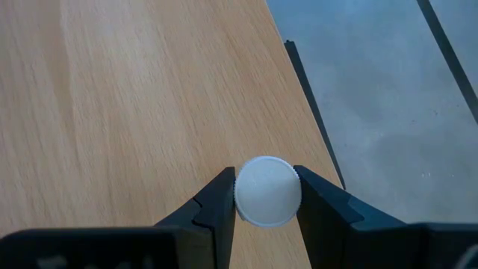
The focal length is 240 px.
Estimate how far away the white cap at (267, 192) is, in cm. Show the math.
Physical size ≈ 2.6 cm
Edge pixels: (267, 156), (267, 226)
Apparent size = 226 − 156 = 70 px
Distance from the camera = focal length × physical size / apparent size = 240 × 2.6 / 70 = 8.9 cm
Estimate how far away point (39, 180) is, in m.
0.14
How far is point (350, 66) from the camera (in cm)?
114.2
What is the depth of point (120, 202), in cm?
13.9
